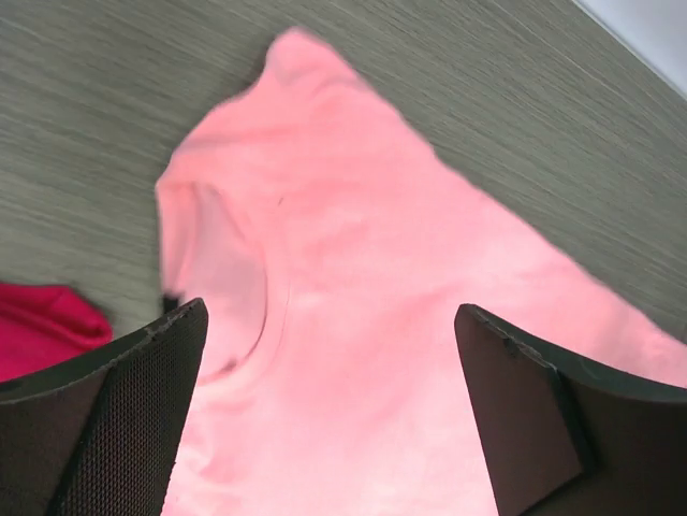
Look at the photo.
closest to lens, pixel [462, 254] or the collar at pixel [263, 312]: The collar at pixel [263, 312].
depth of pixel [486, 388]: 12.2cm.
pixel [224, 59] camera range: 26.4cm.
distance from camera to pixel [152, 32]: 24.8cm.
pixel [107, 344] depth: 10.3cm.
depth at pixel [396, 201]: 32.1cm.
